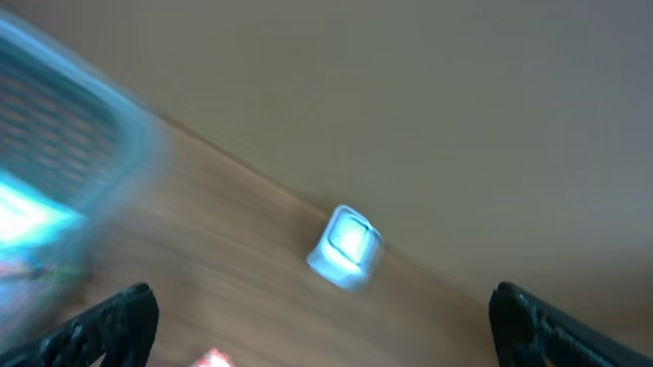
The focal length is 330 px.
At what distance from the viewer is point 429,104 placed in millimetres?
528

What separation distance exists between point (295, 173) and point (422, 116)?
0.299 metres

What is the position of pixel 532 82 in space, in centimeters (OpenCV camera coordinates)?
(28.7, -14.4, 46.2)

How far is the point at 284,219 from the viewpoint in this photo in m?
0.689

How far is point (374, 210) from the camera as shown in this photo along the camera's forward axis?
0.714m

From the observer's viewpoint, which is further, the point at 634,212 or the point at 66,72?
the point at 634,212

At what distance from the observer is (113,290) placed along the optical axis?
0.467 meters

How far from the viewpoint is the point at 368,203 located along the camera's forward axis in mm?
706

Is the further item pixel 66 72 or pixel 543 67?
pixel 543 67

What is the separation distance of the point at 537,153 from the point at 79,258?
705 mm

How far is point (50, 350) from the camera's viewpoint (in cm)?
6.1

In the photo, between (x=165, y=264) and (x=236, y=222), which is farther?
(x=236, y=222)

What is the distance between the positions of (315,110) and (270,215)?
23.2 cm

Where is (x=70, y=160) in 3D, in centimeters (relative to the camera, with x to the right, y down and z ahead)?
(-34.4, -3.2, 43.8)

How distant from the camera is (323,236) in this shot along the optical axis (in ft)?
2.136

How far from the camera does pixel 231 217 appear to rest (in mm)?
628

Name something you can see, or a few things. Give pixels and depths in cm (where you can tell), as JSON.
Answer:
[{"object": "basket", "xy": [92, 121]}, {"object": "white scanner", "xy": [347, 245], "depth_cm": 65.4}]

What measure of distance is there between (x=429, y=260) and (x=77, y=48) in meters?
0.877
